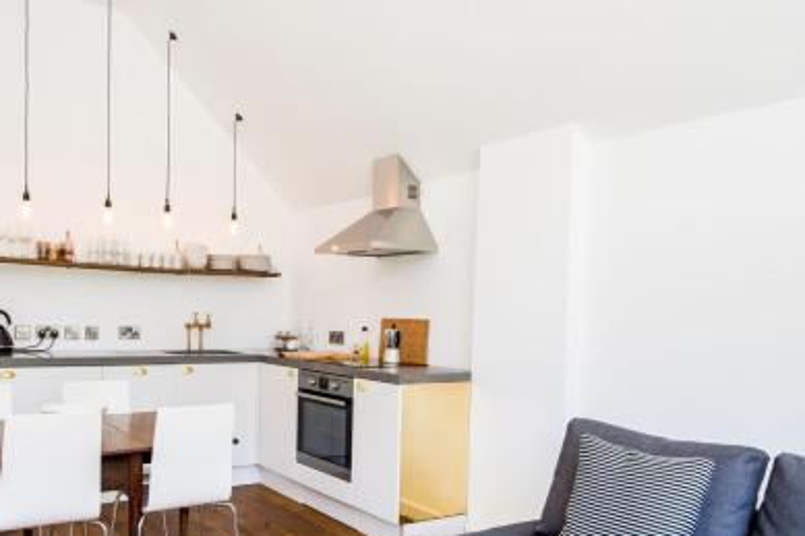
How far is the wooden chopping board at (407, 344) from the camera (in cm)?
440.2
